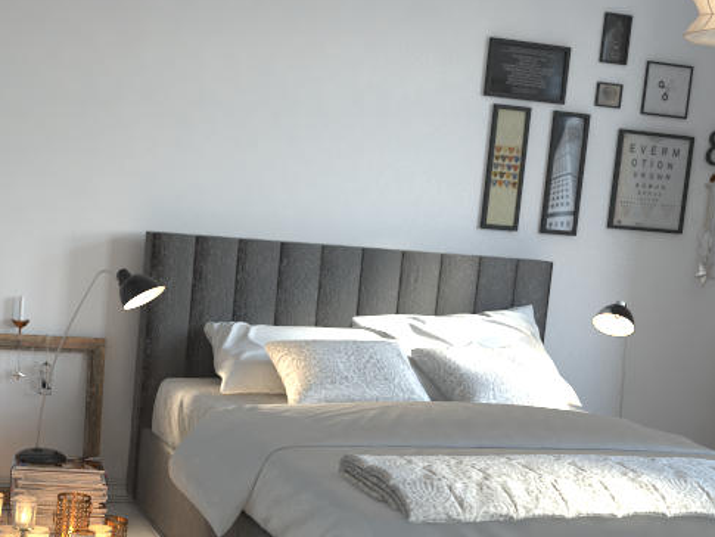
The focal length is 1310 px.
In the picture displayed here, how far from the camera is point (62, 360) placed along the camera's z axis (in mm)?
4824

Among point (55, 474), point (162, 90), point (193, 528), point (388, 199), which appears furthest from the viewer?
point (388, 199)

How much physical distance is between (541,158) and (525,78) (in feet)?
1.10

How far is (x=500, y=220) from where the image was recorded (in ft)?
18.0

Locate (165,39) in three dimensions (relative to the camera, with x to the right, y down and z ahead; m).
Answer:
(-0.71, -0.85, 4.87)

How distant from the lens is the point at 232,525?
3757 millimetres

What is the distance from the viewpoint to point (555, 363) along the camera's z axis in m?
5.65

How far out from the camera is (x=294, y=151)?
16.8 feet

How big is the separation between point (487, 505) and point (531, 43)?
282 centimetres

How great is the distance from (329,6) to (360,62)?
9.7 inches

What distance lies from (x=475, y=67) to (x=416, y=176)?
50 cm

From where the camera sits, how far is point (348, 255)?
16.6 ft

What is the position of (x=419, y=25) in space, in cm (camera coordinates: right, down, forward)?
(24, -95, 527)

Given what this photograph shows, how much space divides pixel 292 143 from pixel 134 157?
0.63m

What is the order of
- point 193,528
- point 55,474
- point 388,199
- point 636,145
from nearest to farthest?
point 193,528 < point 55,474 < point 388,199 < point 636,145

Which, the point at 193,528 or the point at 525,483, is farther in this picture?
the point at 193,528

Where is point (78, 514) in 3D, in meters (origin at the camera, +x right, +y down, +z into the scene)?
(-0.90, 0.79, 4.14)

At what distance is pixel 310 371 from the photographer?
4320 mm

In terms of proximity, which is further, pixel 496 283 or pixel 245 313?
pixel 496 283

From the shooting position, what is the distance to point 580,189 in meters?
5.60

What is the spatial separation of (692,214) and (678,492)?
2.70 meters

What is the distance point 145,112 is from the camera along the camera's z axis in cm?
487

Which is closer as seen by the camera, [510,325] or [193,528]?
[193,528]
